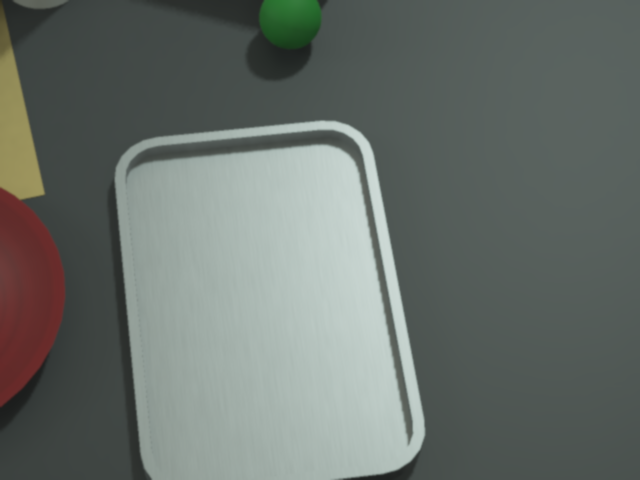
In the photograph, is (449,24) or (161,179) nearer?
(161,179)

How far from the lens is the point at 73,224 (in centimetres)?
110.7

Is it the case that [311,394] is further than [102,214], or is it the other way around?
[102,214]

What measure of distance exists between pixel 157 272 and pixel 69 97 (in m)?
0.154

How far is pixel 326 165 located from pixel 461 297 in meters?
0.130

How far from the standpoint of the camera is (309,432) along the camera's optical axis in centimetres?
103.0

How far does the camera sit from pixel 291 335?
1065 mm

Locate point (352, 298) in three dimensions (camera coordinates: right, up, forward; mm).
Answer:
(21, -37, 1080)

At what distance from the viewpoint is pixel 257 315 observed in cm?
107.1

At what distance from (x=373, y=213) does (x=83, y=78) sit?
0.742ft

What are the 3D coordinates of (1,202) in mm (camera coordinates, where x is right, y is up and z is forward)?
(-204, 24, 1094)

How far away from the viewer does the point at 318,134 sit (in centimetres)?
114.1

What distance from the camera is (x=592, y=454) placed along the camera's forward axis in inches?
40.58

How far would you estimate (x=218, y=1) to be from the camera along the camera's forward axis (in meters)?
1.207

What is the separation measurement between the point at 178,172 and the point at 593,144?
0.279 meters

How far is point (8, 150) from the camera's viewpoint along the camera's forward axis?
113.5cm
